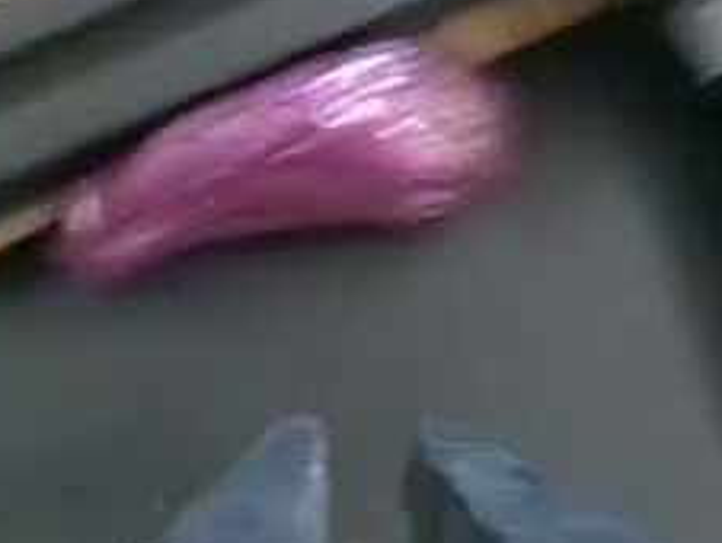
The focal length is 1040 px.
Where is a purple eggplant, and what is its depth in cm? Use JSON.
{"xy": [362, 142], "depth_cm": 12.0}
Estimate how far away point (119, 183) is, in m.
0.12
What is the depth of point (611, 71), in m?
0.14
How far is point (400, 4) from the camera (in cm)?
12.1
